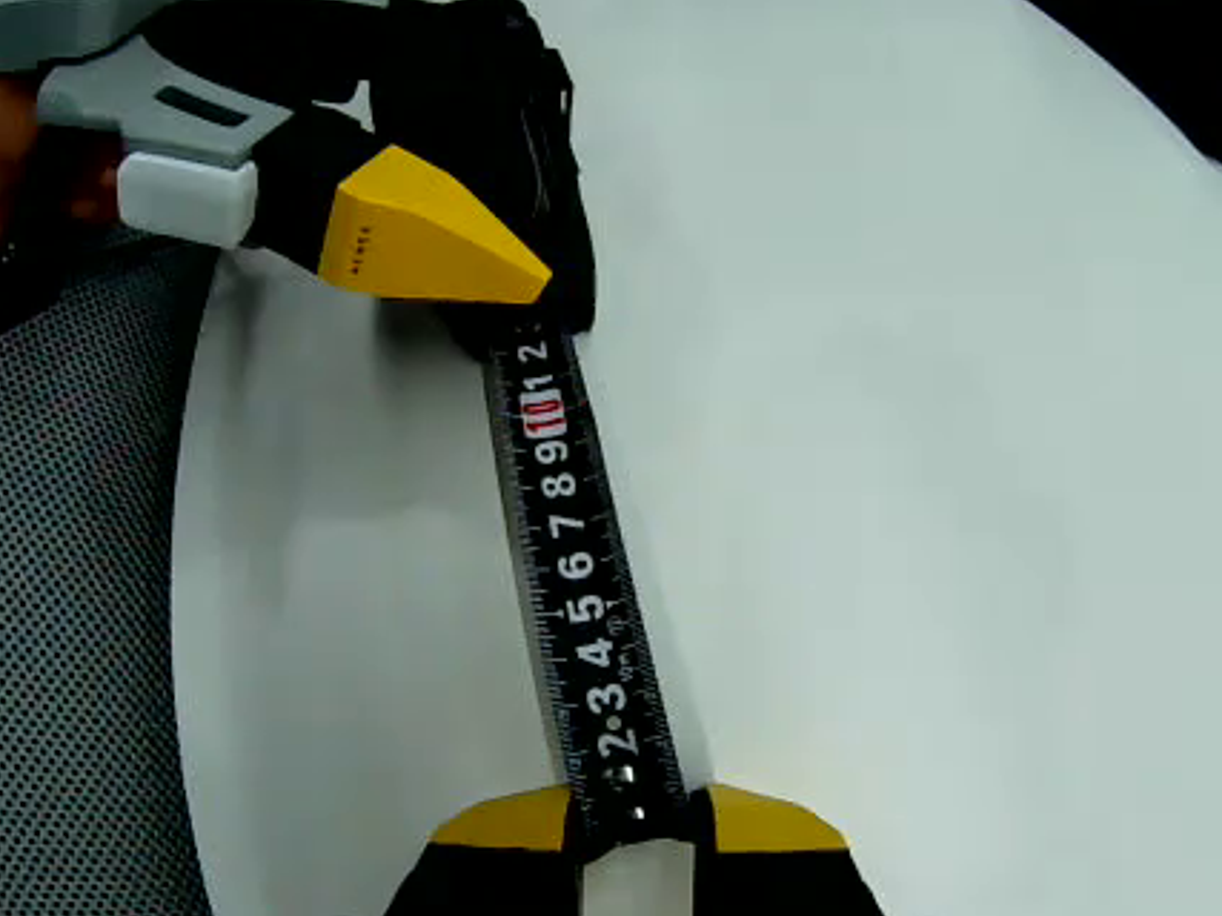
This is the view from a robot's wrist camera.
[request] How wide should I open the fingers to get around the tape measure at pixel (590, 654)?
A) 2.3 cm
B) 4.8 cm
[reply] A) 2.3 cm
